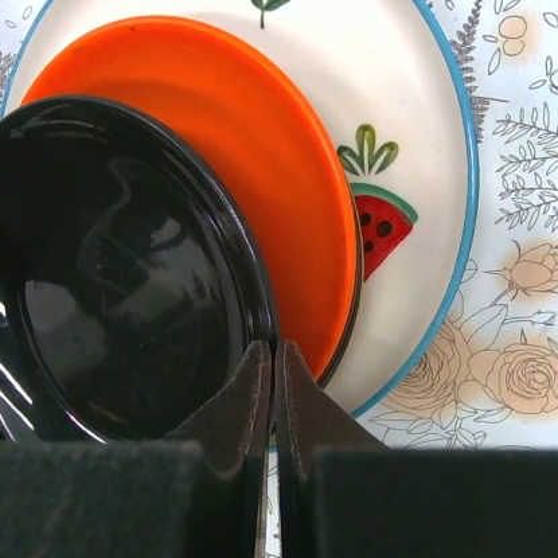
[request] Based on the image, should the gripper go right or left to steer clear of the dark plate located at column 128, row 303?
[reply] Right.
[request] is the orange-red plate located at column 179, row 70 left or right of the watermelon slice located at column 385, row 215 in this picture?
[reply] Left.
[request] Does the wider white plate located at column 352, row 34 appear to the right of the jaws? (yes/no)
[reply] Yes.
